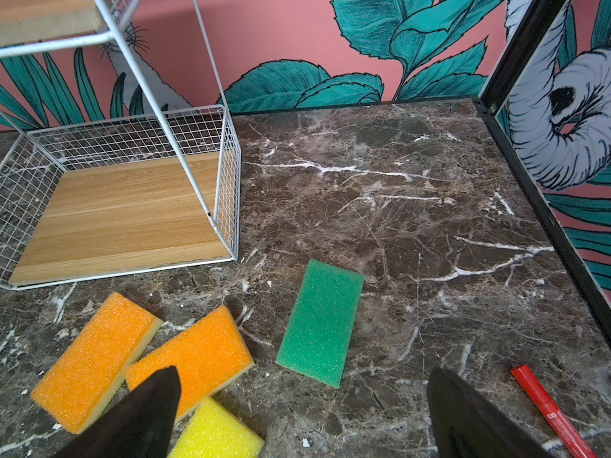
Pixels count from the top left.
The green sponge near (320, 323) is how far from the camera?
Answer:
27.8 cm
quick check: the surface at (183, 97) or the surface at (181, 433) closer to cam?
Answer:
the surface at (181, 433)
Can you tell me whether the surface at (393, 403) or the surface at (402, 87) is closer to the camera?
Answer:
the surface at (393, 403)
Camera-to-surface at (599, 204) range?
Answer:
34.6 cm
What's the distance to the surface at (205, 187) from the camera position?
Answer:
39.3 cm
